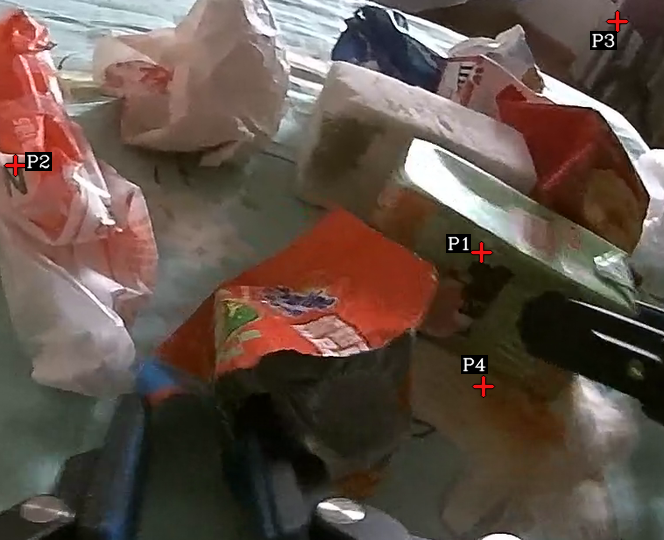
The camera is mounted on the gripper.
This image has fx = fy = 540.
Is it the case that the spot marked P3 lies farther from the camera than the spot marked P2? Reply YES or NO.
YES
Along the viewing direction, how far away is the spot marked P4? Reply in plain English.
I'd estimate 0.169 m.
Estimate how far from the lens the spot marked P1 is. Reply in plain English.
Its depth is about 0.147 m.
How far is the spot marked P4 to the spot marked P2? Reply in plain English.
Around 0.149 m.
